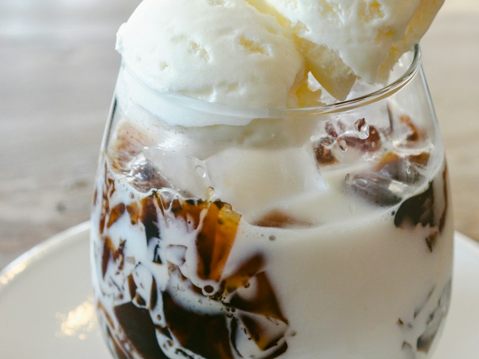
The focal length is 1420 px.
(1) What is the maximum extent of the glass cup rim at x=286, y=112, in m?
Solution: 0.067 m
(2) From where this photo was taken, how far away is the dessert in glass, in m?
Solution: 0.355 m
